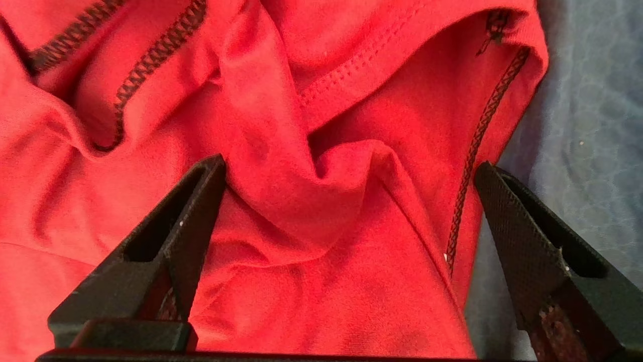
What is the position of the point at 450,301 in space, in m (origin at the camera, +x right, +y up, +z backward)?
(0.047, -0.044, -0.118)

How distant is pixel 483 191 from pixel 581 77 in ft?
0.154

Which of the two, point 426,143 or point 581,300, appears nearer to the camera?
point 581,300

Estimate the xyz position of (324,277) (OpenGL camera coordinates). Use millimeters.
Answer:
(0, -37, -123)

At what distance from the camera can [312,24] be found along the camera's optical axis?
111mm

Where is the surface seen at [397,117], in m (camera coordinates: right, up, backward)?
(0.027, 0.023, -0.116)

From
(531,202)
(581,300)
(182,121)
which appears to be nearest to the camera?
(581,300)

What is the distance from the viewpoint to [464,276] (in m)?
0.124

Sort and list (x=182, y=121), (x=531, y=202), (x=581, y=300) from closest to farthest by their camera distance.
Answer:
(x=581, y=300) < (x=531, y=202) < (x=182, y=121)

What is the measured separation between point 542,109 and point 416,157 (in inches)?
1.67

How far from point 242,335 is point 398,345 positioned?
0.061 m

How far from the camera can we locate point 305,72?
0.373 feet

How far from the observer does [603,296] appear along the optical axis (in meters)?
0.068

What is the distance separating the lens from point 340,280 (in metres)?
0.121

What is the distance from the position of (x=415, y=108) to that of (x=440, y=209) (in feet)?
0.124

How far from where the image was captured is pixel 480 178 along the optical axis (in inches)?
4.54

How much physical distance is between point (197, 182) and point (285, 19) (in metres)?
0.063

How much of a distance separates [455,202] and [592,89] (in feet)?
0.181

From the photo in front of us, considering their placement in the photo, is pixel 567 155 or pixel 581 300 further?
pixel 567 155

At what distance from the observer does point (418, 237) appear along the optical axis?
117 millimetres

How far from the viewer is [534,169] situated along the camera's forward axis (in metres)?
0.110

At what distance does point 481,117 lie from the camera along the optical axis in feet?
0.370

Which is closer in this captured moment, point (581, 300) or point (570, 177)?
point (581, 300)
